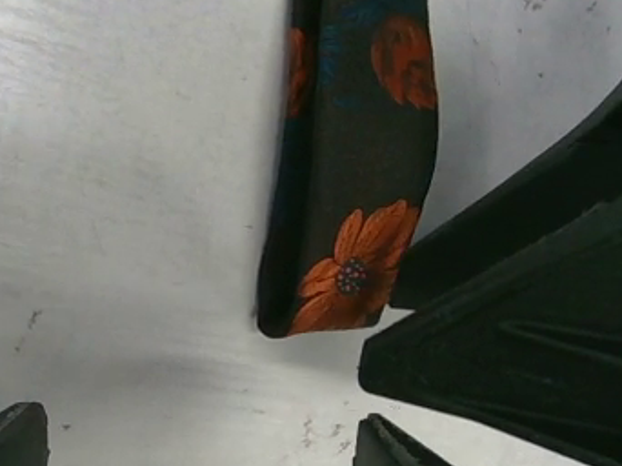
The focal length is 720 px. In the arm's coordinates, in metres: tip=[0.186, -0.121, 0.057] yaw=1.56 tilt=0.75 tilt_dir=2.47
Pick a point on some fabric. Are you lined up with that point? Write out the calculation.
Fabric: pixel (357, 161)
Going straight down, the gripper lands at: (117, 358)
Error right in the picture: about 0.051 m
Error up in the picture: about 0.051 m
Picture right, in the arm's axes = (cos(yaw), sin(yaw)) = (cos(1.56), sin(1.56)) = (0.011, 1.000)
Picture up, in the arm's axes = (-sin(yaw), cos(yaw)) = (-1.000, 0.011)
Move = error right * picture right + error up * picture up = 0.051 * (0.011, 1.000) + 0.051 * (-1.000, 0.011) = (-0.050, 0.052) m
New position = tip + move = (0.186, -0.121) + (-0.050, 0.052) = (0.136, -0.069) m
Length of the move = sqrt((-0.050)^2 + 0.052^2) = 0.072 m
Lined up (within 0.02 m)? 0.072 >= 0.02, so no
